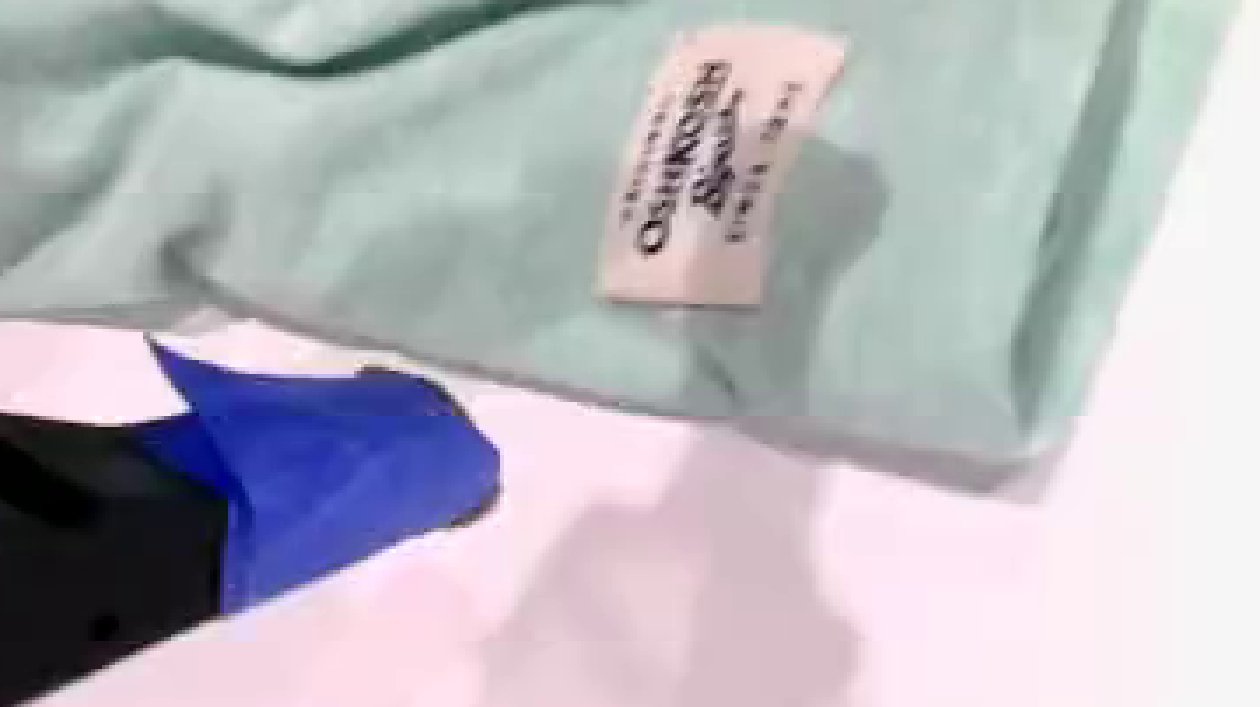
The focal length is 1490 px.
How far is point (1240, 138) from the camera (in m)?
0.122
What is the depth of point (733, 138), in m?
0.138
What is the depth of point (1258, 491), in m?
0.118
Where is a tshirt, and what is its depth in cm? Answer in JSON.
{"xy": [887, 5], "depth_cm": 13.3}
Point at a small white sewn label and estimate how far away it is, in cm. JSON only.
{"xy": [712, 166], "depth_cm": 13.9}
